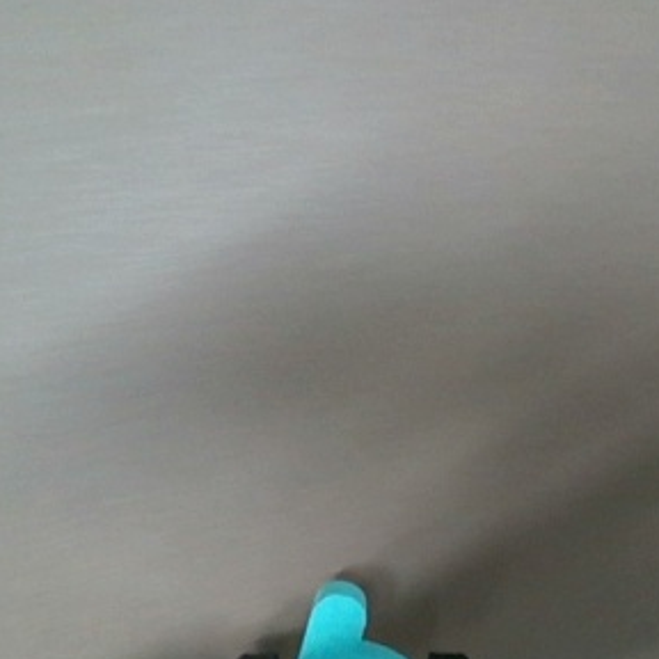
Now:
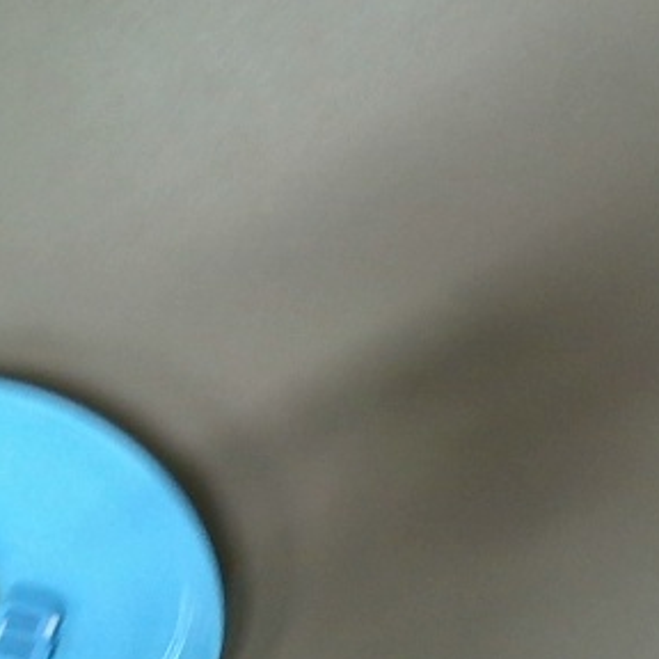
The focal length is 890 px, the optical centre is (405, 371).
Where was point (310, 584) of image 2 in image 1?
out of view
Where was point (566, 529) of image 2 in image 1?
out of view
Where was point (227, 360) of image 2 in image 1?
out of view
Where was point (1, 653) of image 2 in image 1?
out of view
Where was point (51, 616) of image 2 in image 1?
out of view
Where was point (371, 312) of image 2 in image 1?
out of view
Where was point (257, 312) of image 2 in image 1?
out of view
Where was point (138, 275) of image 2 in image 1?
out of view
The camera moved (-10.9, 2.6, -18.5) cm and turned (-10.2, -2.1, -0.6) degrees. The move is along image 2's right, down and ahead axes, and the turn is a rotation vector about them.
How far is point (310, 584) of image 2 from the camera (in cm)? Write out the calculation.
Same point in image 1: out of view, so can't triangulate
Depth: about 38.5 cm
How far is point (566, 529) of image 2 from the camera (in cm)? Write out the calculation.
Same point in image 1: out of view, so can't triangulate
Depth: about 38.0 cm
